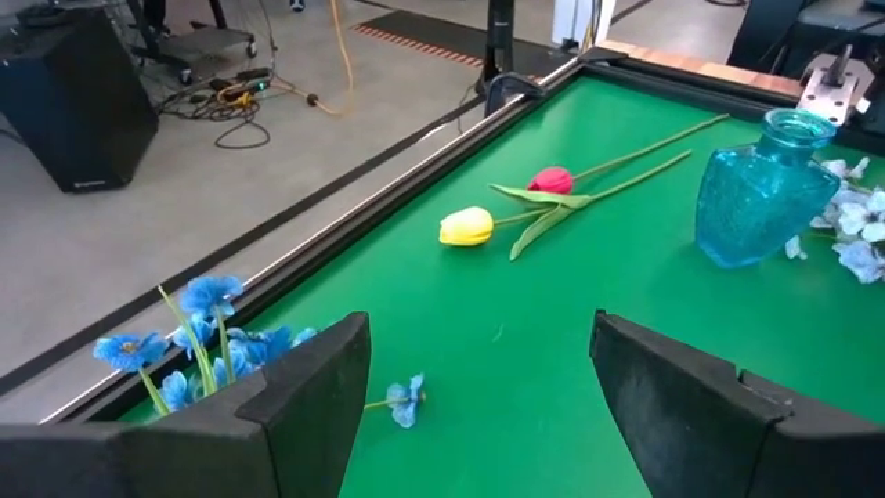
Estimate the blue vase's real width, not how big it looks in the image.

I'd say 8.5cm.

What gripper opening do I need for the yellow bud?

Maybe 3.2cm.

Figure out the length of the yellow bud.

Best guess, 4.5cm.

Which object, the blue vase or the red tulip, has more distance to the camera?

My answer is the red tulip.

